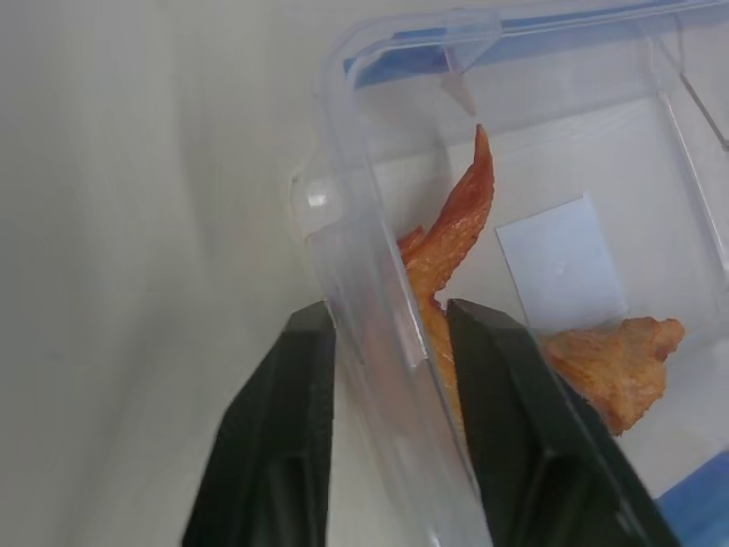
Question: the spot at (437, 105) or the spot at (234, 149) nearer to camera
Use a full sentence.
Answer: In the depth comparison of the spot at (437, 105) and the spot at (234, 149), the closer one is the spot at (234, 149).

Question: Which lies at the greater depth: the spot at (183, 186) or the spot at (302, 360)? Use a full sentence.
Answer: Of the two, the spot at (183, 186) and the spot at (302, 360), the farther is the spot at (183, 186).

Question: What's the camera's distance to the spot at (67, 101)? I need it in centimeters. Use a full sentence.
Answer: In this image, the depth of the spot at (67, 101) is roughly 11.1 cm.

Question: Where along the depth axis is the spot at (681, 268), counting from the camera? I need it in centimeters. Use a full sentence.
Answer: From the lens, the spot at (681, 268) is about 18.5 cm away.

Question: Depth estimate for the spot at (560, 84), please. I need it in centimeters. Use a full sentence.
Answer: Judging by eye, the spot at (560, 84) is 16.5 cm from the camera.

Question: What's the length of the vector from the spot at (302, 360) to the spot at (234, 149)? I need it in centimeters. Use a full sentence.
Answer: The spot at (302, 360) and the spot at (234, 149) are 7.3 cm apart.

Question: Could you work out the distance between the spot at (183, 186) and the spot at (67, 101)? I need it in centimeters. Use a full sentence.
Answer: The 3D distance between the spot at (183, 186) and the spot at (67, 101) comes to 3.5 cm.

